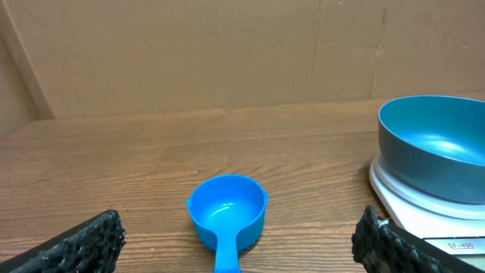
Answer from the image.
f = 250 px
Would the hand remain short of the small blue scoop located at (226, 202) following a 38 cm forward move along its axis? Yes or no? no
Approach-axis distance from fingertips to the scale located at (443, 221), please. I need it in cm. 12.4 cm
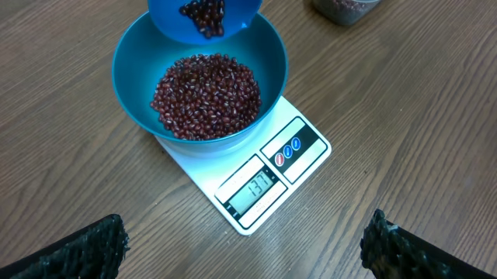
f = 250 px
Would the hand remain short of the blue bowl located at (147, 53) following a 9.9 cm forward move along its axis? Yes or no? yes
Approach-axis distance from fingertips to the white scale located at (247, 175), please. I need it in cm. 17.3 cm
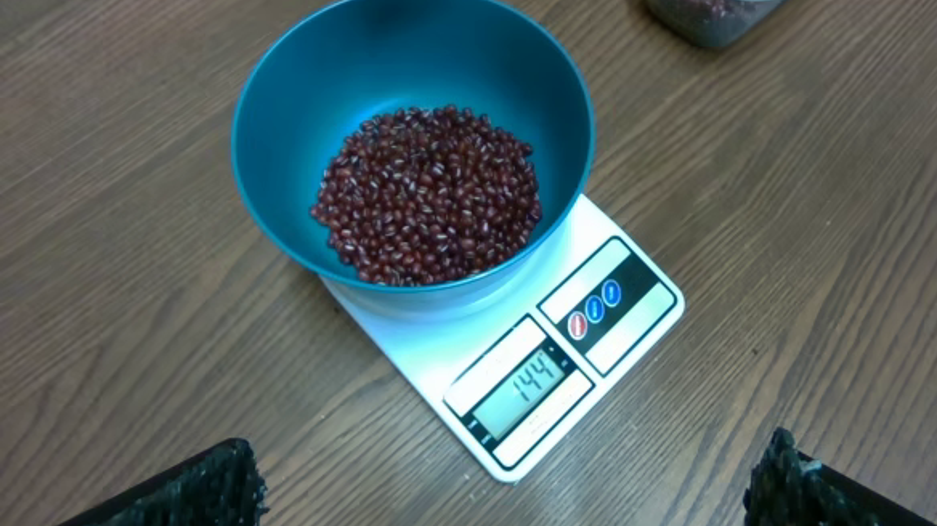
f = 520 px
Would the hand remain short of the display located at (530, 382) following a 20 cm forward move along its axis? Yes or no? no
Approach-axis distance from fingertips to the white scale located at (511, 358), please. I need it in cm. 17.3 cm
